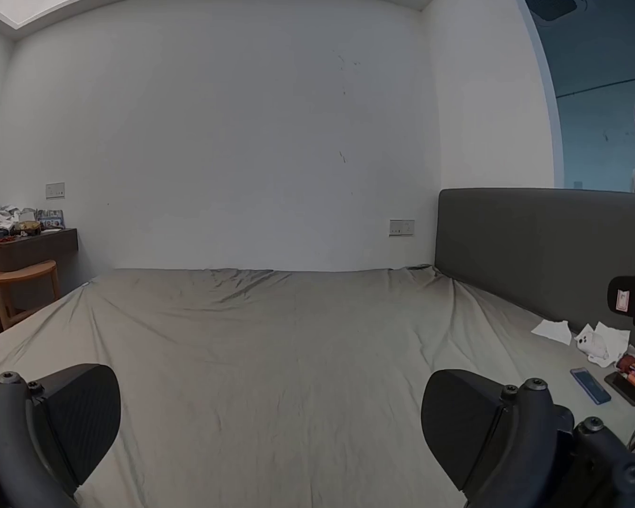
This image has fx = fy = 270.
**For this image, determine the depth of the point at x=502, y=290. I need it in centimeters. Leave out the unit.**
108.8

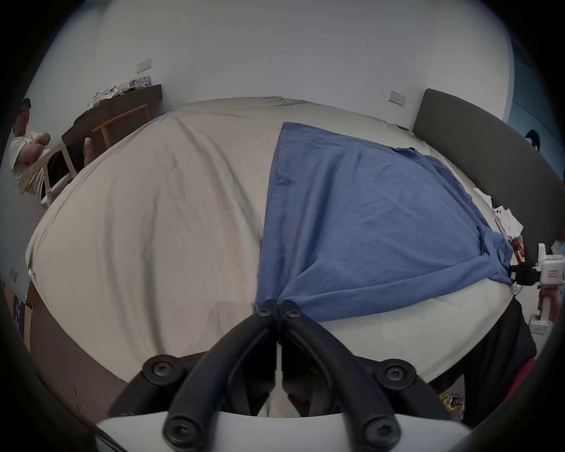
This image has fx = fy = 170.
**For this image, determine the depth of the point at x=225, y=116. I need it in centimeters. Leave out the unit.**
53.1

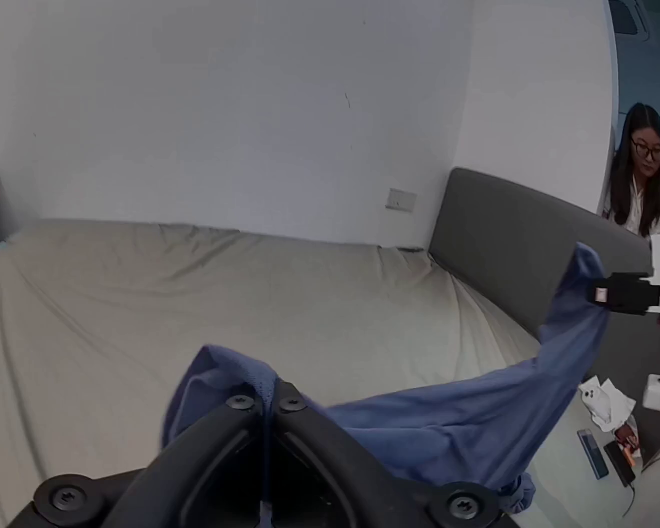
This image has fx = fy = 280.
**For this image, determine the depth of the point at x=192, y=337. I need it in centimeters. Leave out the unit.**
54.7

